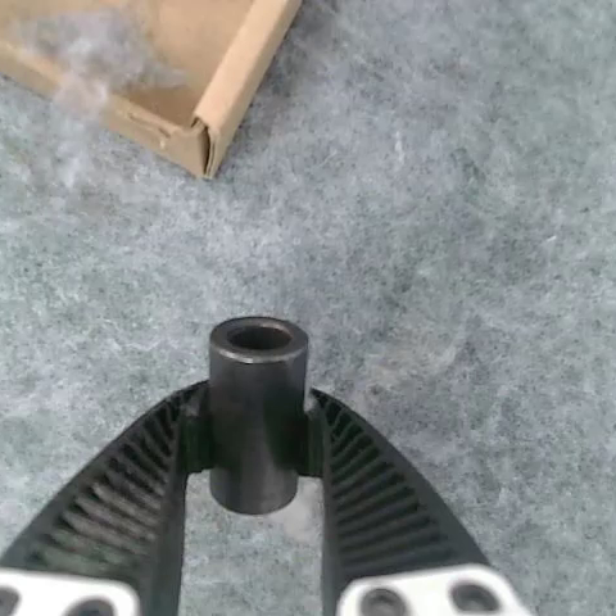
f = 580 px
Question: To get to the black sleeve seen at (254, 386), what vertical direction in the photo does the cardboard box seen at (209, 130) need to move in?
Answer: Down.

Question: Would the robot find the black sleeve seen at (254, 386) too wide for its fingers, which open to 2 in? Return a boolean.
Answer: False

